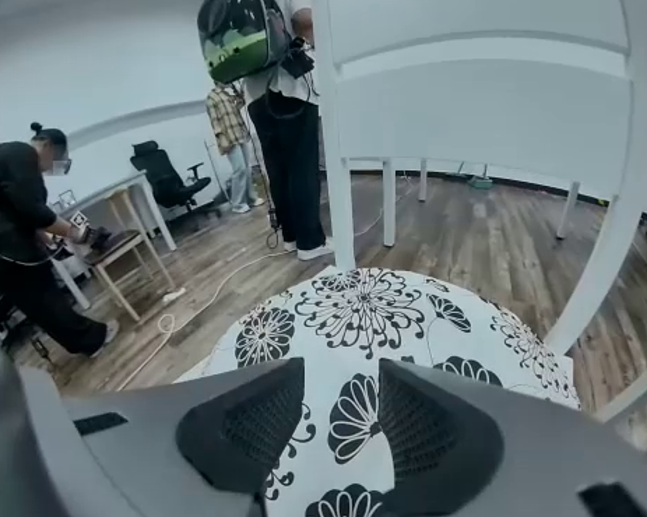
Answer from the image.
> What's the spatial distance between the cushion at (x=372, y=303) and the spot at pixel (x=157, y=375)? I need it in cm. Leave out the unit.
97.2
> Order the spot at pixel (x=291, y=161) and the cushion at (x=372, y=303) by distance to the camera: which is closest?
cushion at (x=372, y=303)
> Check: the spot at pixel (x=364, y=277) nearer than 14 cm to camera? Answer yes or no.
no
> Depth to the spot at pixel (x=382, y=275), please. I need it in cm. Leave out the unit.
29.3
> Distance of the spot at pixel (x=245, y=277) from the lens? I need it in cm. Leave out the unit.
117.1
